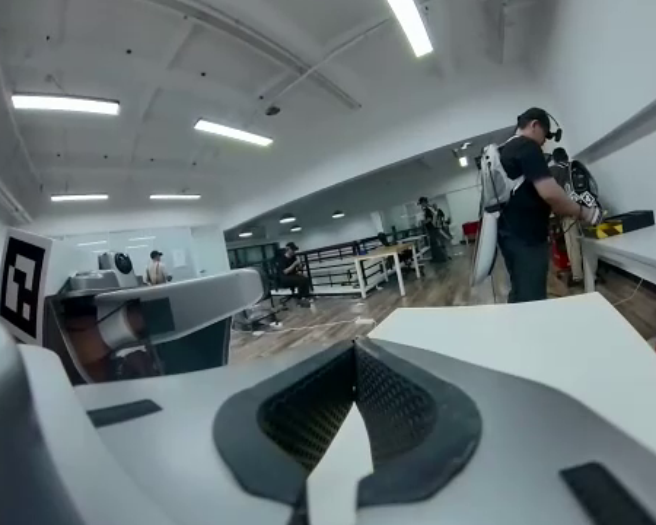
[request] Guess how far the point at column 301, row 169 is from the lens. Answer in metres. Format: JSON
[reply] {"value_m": 4.44}
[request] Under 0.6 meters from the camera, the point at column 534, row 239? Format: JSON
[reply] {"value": false}
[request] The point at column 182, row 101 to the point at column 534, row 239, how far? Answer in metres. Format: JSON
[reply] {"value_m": 4.61}
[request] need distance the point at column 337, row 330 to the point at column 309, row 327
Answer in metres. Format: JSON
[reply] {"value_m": 0.47}
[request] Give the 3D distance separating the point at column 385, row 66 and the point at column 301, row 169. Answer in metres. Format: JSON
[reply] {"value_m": 2.62}
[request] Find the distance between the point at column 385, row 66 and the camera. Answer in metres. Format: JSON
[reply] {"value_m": 2.43}
